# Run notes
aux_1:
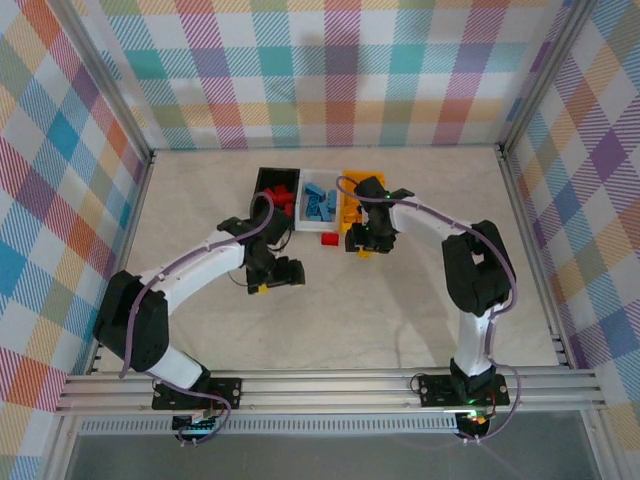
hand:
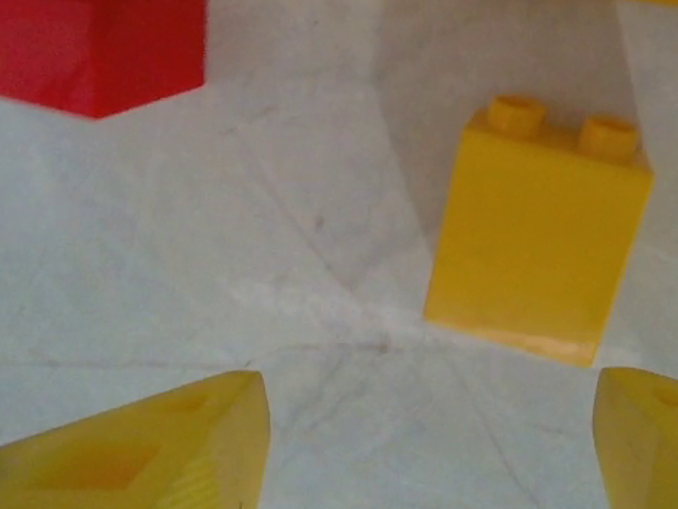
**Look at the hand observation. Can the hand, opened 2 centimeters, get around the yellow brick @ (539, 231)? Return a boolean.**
false

